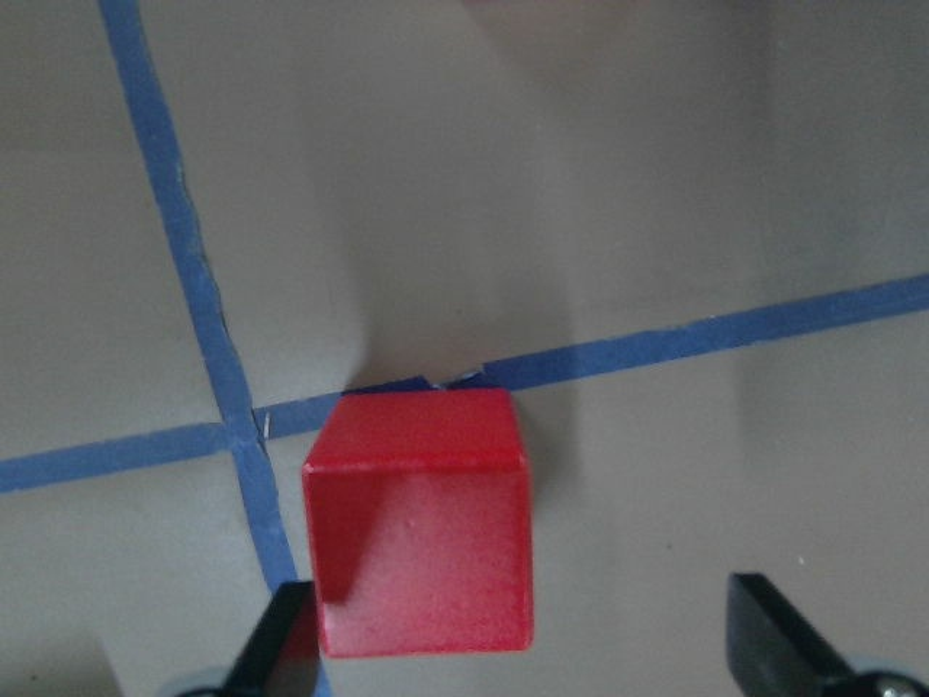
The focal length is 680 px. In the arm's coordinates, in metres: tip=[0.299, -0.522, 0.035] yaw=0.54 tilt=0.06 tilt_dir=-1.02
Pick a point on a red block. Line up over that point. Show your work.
Red block: at (423, 530)
Where the gripper would land: (517, 591)
Offset right in the picture ≈ -0.022 m
Offset up in the picture ≈ 0.020 m
Picture right, in the arm's axes = (cos(yaw), sin(yaw)) = (cos(0.54), sin(0.54)) = (0.858, 0.514)
Picture up, in the arm's axes = (-sin(yaw), cos(yaw)) = (-0.514, 0.858)
Move = offset right × picture right + offset up × picture up = -0.022 × (0.858, 0.514) + 0.020 × (-0.514, 0.858) = (-0.029, 0.006) m
Target = tip + move = (0.299, -0.522) + (-0.029, 0.006) = (0.270, -0.516) m
Distance to move = √((-0.029)² + 0.006²) = 0.030 m
Lined up already (within 0.02 m)? 0.030 ≥ 0.02, so no
